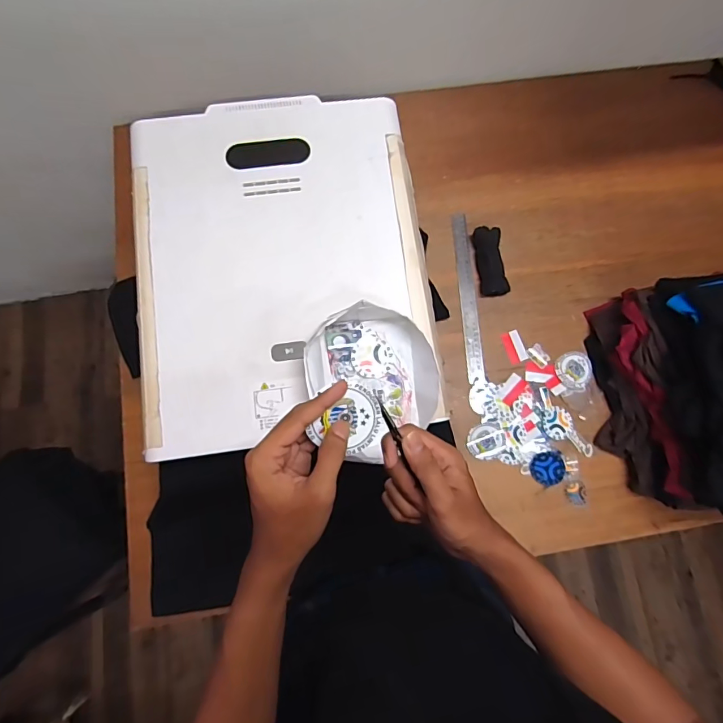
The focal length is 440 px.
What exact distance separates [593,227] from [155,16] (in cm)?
143.2

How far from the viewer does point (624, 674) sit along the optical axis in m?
0.362

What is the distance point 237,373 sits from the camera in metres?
0.582

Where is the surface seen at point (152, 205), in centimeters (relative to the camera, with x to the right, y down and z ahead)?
(-29.9, -22.3, 62.3)

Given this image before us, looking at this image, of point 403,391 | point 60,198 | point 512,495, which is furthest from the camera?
point 60,198

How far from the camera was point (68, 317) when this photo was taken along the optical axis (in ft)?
5.206

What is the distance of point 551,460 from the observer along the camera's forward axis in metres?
0.721

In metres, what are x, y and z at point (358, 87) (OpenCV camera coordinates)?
(-0.007, -0.726, 1.154)

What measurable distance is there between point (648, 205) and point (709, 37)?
1.325ft

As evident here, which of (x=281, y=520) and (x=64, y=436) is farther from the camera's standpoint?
(x=64, y=436)

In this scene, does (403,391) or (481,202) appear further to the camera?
(481,202)

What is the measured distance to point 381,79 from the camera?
3.664 ft

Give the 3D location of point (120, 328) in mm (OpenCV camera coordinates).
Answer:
(-415, -56, 752)

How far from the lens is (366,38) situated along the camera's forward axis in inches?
42.48

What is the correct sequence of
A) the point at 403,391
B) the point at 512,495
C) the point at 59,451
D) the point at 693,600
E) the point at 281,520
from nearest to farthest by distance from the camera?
the point at 281,520, the point at 403,391, the point at 512,495, the point at 59,451, the point at 693,600

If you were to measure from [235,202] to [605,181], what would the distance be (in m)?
0.695

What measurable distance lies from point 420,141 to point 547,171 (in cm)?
25.4

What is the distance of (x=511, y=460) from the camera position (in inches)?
28.80

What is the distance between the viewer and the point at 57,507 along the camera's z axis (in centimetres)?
102.9

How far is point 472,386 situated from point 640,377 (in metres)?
0.259

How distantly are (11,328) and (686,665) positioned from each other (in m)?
2.575

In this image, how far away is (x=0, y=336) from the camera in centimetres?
158.3

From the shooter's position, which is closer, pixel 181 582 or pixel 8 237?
pixel 181 582
